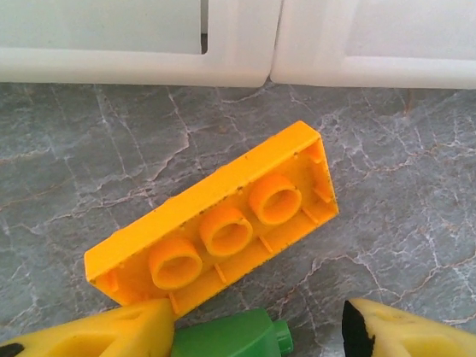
Operator: Measure the orange lego at (214, 231) for me, longest side. Use m.
Robot: 0.064
Operator: Depth to the green lego at (231, 355), please. Use m.
Robot: 0.078
Operator: For this image, determine the depth of the orange lego at (214, 231). Use m.
Robot: 0.082
